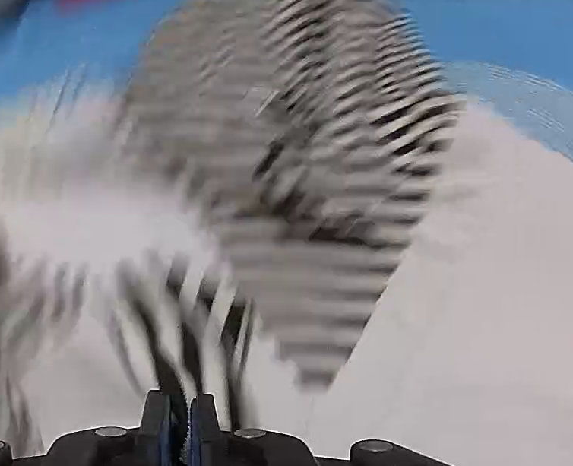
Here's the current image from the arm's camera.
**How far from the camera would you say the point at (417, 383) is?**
About 237 millimetres

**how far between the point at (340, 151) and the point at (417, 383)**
About 151 millimetres

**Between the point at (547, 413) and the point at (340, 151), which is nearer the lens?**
The point at (547, 413)

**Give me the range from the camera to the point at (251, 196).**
About 317 millimetres

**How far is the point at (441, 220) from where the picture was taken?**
About 298 millimetres

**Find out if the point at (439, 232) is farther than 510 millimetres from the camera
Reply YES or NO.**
NO

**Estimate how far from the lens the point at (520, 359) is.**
About 237 millimetres

